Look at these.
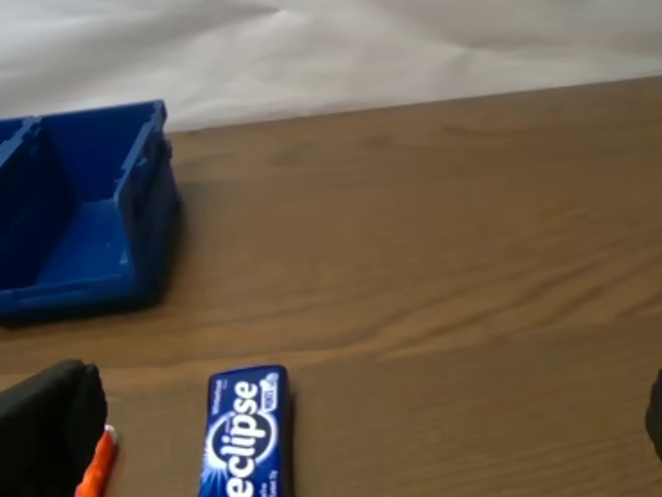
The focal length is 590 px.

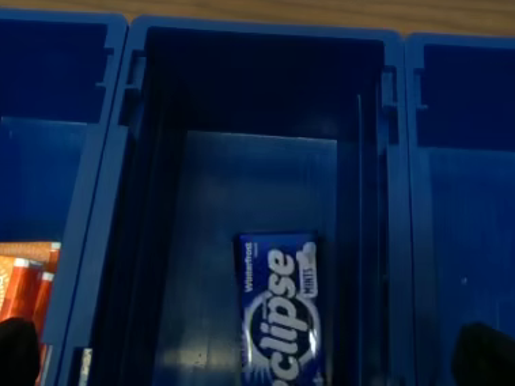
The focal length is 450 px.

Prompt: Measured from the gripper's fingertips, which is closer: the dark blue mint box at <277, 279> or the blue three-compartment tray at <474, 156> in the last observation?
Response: the dark blue mint box

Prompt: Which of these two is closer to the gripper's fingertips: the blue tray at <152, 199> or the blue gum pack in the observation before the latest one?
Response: the blue gum pack

